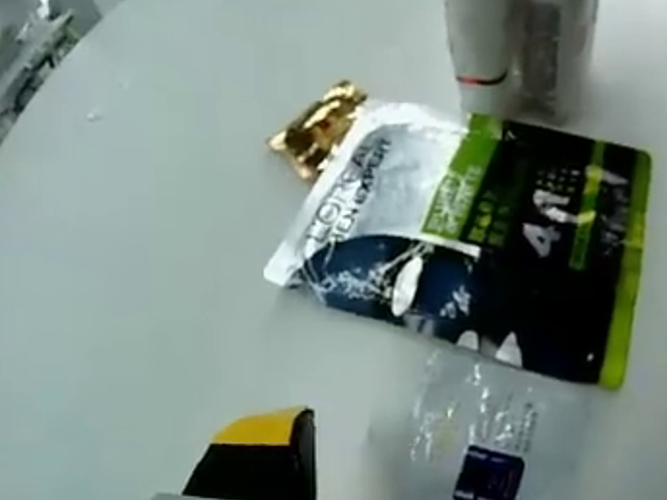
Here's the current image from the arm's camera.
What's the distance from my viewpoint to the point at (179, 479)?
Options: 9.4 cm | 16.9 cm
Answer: 16.9 cm
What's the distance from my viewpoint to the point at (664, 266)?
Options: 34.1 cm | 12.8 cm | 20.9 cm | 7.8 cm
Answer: 12.8 cm
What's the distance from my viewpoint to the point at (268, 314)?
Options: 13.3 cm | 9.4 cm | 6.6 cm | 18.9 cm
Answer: 18.9 cm
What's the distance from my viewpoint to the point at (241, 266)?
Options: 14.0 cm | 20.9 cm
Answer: 20.9 cm
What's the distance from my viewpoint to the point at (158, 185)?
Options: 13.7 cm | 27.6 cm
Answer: 27.6 cm
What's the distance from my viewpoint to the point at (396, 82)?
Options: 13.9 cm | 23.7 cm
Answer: 23.7 cm
